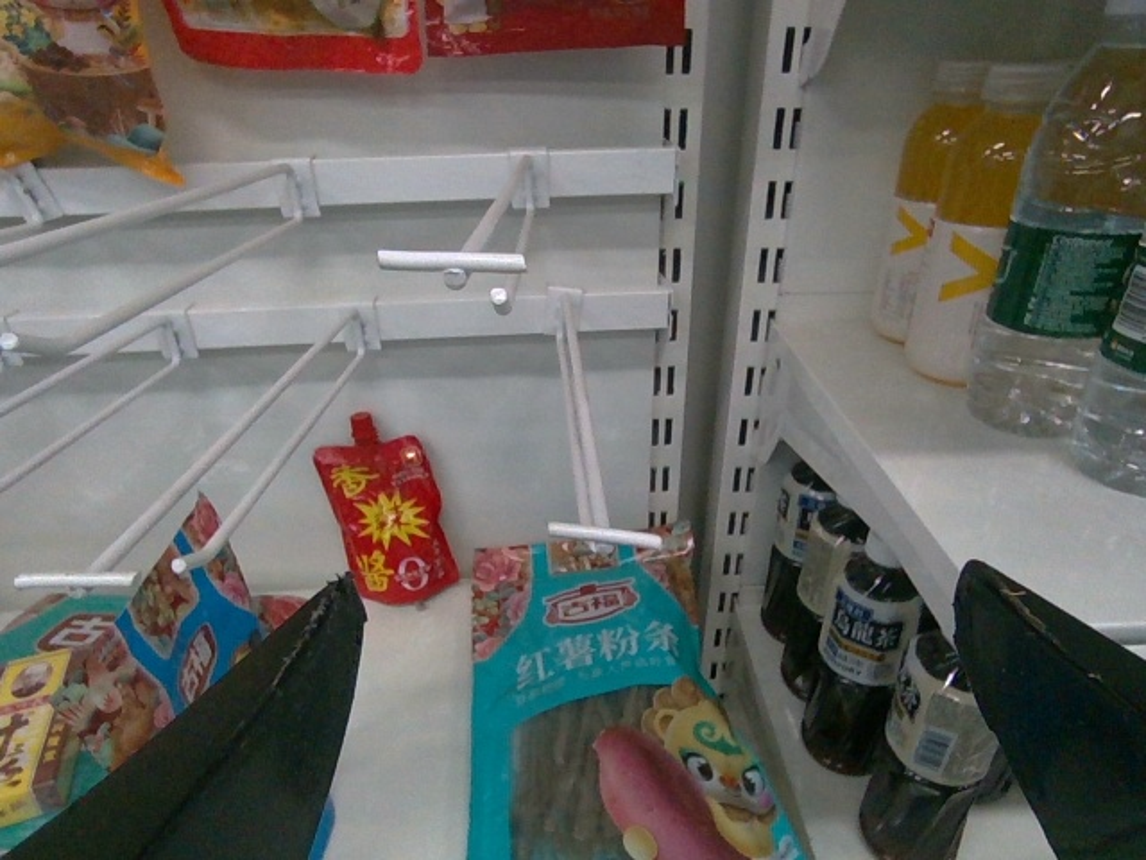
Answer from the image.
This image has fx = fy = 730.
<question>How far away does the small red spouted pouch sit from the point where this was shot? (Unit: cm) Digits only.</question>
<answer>60.8</answer>
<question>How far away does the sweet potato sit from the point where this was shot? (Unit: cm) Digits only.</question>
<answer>46.1</answer>
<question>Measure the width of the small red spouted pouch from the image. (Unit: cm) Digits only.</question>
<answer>9.0</answer>
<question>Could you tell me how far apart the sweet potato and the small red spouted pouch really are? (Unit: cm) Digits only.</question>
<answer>26.6</answer>
